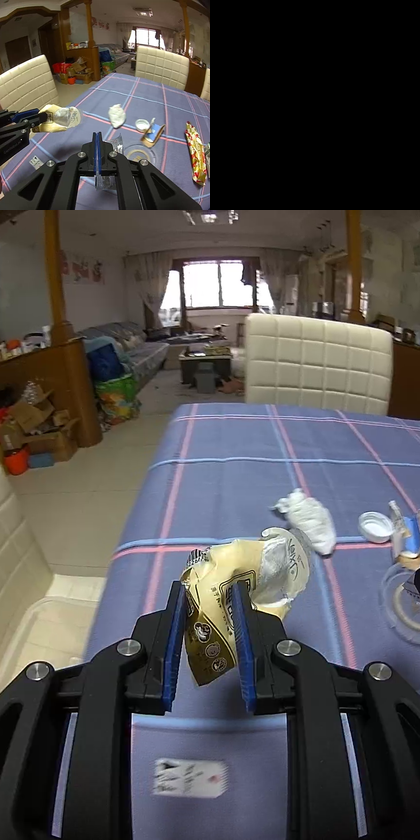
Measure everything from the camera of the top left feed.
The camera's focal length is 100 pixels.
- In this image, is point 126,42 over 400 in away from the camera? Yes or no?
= no
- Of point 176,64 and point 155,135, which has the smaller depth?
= point 155,135
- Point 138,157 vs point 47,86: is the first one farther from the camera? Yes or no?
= no
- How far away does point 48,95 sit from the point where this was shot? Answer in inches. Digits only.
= 23.0
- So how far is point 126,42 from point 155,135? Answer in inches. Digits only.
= 244.1
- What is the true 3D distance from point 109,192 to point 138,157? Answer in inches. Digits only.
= 3.9
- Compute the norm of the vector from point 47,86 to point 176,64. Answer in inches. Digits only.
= 34.5
